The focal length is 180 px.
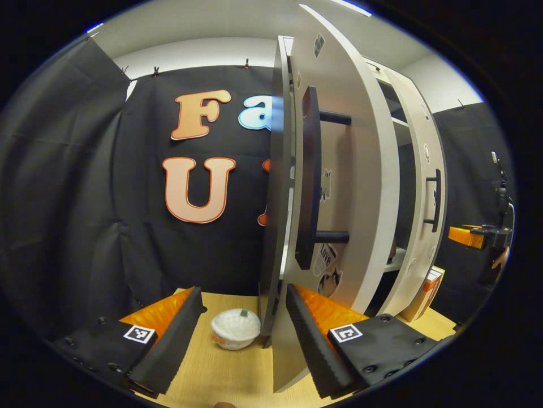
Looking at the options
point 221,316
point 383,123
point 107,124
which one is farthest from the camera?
point 107,124

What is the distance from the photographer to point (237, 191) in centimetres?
72.7

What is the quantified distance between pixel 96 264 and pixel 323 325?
0.851 metres

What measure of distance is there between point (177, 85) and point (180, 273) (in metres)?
1.113

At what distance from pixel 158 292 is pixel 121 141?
888mm

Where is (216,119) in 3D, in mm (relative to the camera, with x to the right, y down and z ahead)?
(-232, -432, 705)

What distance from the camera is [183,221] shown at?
0.707 meters

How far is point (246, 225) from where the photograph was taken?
0.743 metres

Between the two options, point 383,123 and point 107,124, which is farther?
point 107,124

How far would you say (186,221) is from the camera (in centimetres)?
70.9

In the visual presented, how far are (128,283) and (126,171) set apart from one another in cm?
63.3

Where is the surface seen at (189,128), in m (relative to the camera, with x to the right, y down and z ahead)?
(-0.353, -0.392, 0.688)

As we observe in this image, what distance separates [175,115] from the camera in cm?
67.8

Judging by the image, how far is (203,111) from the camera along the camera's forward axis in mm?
693

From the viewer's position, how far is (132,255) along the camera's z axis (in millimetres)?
632

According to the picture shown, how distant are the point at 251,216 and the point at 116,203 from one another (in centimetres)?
61.7

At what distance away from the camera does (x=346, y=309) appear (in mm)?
95

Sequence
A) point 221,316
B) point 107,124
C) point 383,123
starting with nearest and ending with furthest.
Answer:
point 383,123, point 221,316, point 107,124

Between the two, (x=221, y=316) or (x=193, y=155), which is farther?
(x=193, y=155)

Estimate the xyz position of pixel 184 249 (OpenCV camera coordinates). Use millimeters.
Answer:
(-383, 233, 714)

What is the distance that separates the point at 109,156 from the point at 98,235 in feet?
1.327

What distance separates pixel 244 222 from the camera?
2.429 ft
